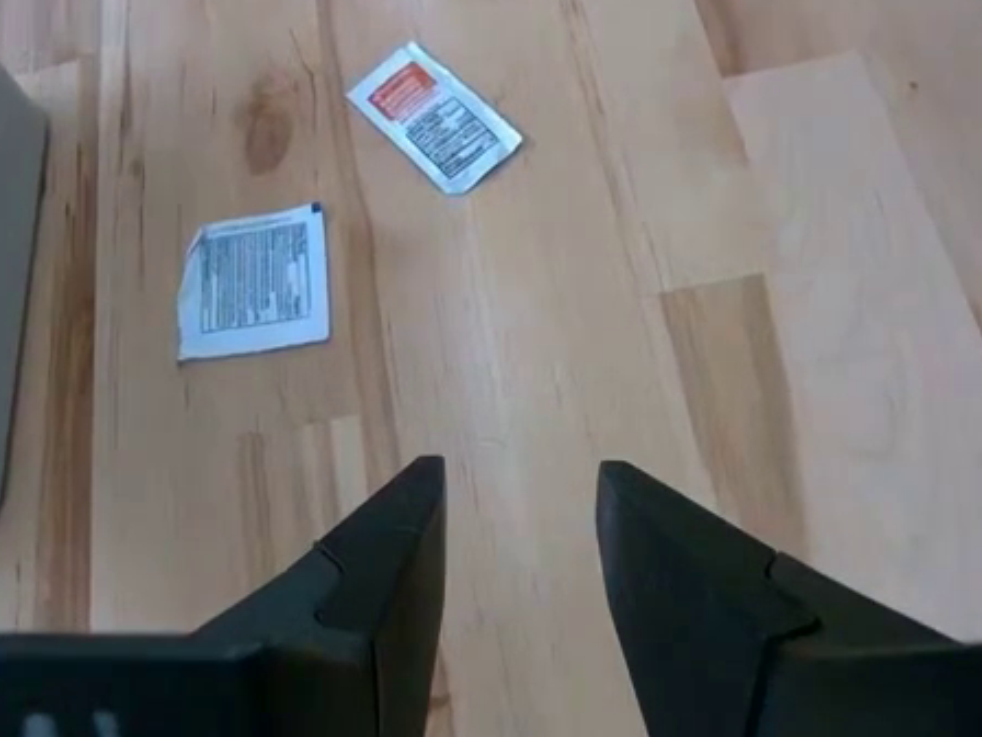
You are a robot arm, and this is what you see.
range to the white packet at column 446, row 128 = 9.5 in.
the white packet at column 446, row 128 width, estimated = 1.3 in.
